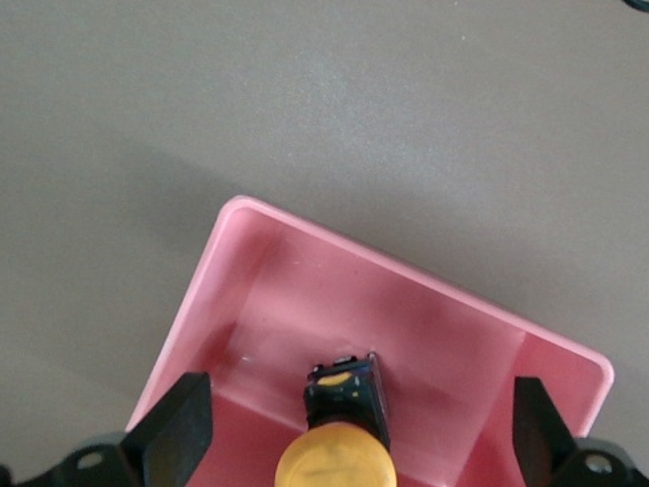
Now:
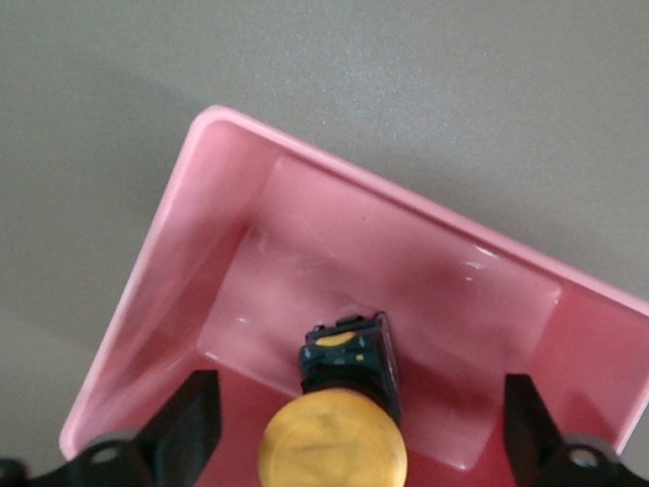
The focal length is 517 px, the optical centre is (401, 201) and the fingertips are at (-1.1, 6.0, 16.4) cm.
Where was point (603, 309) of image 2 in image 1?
[556, 353]
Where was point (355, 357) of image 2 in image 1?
[351, 394]
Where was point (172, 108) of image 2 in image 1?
[189, 178]
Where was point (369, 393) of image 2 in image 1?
[364, 425]
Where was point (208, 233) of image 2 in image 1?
[225, 294]
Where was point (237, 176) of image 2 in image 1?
[251, 245]
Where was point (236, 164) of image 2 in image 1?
[251, 237]
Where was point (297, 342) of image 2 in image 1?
[299, 379]
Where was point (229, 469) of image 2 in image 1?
out of view
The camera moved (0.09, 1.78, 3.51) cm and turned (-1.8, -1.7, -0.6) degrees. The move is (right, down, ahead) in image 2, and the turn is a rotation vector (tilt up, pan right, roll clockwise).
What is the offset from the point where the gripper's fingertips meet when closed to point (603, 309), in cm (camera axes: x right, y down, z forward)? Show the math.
Match in image 1: (556, 353)
Lens distortion: small
Without the rotation = (556, 353) rotated by (1.8, 1.7, 0.6) degrees = (570, 339)
Shift in x = 570 − 603 = -33 px
Pixels from centre = 570 − 401 = 169 px
Depth = (focal length × move right − pixels from centre × move ahead) / shift = (517 × 0.09 − 169 × 3.51) / (-33) = (46.53 − 593.19) / (-33) = -546.66 / (-33) = 16.6 cm
Right of the camera = (x − centre x) × depth / focal length = (603 − 401) × 16.6 / 517 = 6.5 cm
Down from the camera = (y − centre y) × depth / focal length = (309 − 201) × 16.6 / 517 = 3.5 cm
Offset = (right, down, depth) − fingertips = (6.5, 3.5, 16.6) − (-1.1, 6.0, 16.4) = (7.6, -2.5, 0.2) cm
Between the fingers? no
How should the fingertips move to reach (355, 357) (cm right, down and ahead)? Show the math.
Match in image 1: (351, 394)
Lens distortion: small
Without the rotation = (351, 394) rotated by (1.8, 1.7, 0.6) degrees = (365, 375)
Shift in y = 375 − 357 = 18 px
Pixels from centre = 375 − 201 = 174 px
Depth = (focal length × move down − pixels from centre × move ahead) / shift = (517 × 1.78 − 174 × 3.51) / 18 = (920.26 − 610.74) / 18 = 309.52 / 18 = 17.2 cm
Right of the camera = (x − centre x) × depth / focal length = (355 − 401) × 17.2 / 517 = -1.5 cm
Down from the camera = (y − centre y) × depth / focal length = (357 − 201) × 17.2 / 517 = 5.2 cm
Offset = (right, down, depth) − fingertips = (-1.5, 5.2, 17.2) − (-1.1, 6.0, 16.4) = (-0.4, -0.8, 0.8) cm
Between the fingers? maybe
